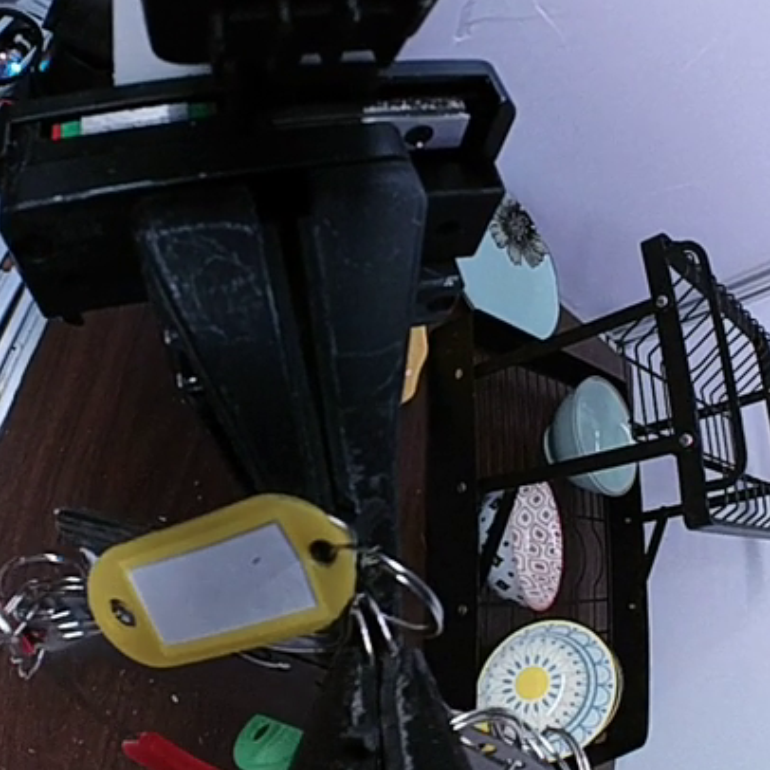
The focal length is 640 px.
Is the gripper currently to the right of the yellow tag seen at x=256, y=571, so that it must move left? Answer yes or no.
Yes.
